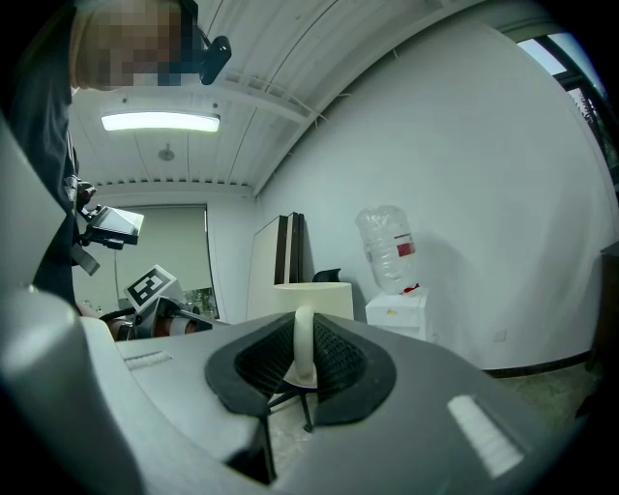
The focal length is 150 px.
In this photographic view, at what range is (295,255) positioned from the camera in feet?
5.168

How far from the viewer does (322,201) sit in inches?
59.75

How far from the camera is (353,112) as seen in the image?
1.109 meters

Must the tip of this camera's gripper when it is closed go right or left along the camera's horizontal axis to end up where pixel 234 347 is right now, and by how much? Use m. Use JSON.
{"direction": "left", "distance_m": 0.028}

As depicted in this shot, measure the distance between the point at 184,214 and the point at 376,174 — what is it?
2.874 m

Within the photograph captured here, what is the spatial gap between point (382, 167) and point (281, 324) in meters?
1.269

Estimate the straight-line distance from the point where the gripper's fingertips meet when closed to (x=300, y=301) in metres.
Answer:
0.010

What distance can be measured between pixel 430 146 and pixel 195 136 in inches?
93.67

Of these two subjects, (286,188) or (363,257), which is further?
(286,188)

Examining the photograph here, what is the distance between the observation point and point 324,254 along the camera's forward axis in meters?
1.538

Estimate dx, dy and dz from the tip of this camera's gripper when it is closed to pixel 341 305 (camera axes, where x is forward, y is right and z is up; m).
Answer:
(0.010, 0.036, 0.000)

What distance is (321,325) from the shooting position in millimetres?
95

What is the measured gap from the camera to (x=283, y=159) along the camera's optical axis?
6.815 ft

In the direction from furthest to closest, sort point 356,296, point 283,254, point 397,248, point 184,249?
point 184,249 → point 283,254 → point 356,296 → point 397,248

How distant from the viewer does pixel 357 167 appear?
1.169 m

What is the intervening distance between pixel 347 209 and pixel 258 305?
146.6cm

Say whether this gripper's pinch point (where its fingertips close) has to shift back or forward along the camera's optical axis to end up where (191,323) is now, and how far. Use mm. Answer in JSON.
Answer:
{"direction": "forward", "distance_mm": 30}

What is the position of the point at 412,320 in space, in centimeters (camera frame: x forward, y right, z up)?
(50.7, 45.3, -33.2)

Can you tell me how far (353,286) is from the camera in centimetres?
127.7

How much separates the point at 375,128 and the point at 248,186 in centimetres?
248.1

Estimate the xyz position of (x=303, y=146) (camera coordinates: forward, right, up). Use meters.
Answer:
(1.709, -0.051, 1.269)

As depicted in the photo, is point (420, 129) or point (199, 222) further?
point (199, 222)

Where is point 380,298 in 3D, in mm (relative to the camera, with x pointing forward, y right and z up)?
(697, 386, -289)

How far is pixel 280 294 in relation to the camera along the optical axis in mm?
122

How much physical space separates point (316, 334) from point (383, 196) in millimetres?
1170

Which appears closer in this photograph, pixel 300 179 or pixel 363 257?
pixel 363 257

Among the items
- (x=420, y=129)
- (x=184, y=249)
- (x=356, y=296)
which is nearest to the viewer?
(x=420, y=129)
